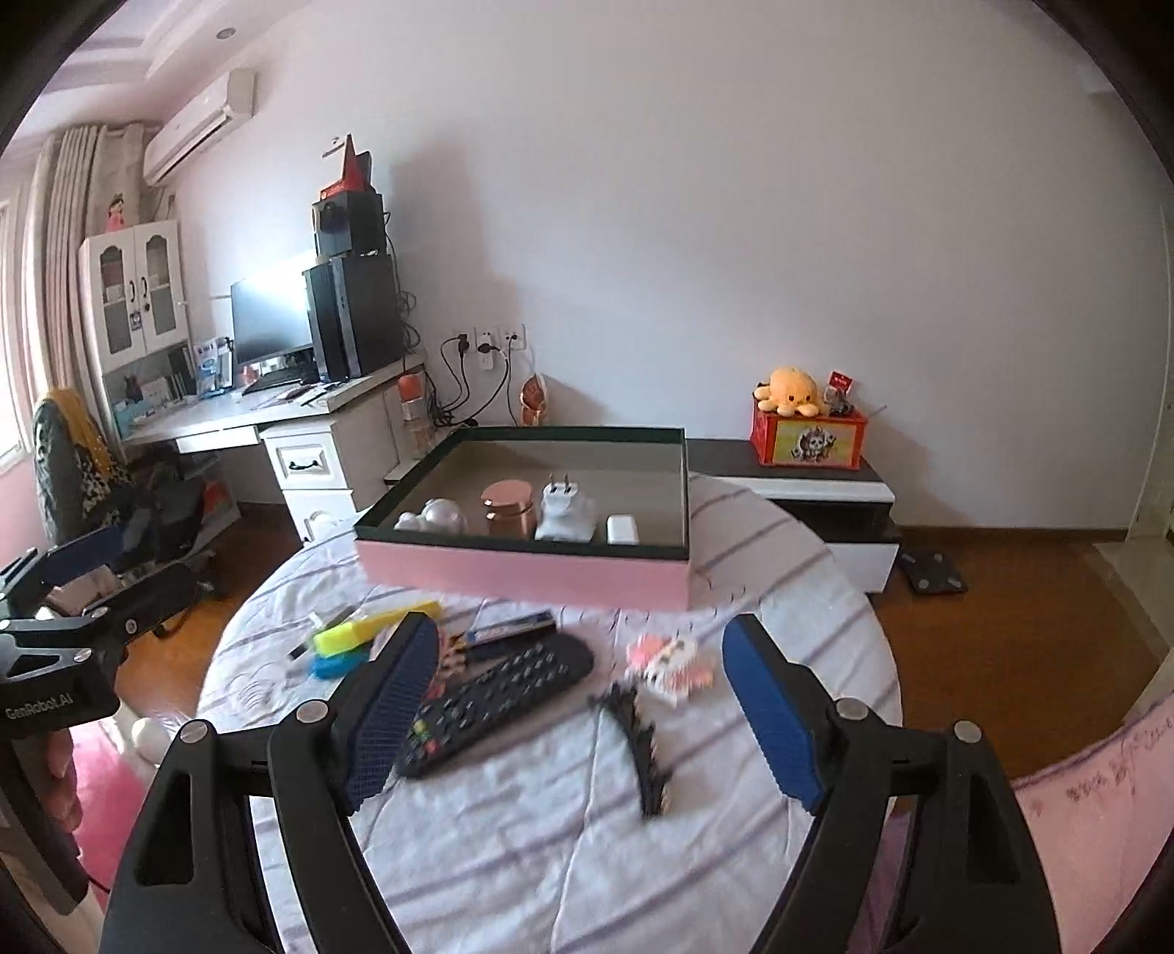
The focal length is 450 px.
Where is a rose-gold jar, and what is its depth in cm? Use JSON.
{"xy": [507, 501], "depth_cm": 37.7}
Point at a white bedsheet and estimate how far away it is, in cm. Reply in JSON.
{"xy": [523, 849], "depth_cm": 17.3}
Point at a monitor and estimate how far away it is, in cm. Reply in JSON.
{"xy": [271, 312], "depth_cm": 127.5}
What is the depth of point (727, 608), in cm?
31.9
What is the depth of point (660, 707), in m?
0.248
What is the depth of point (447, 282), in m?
1.304
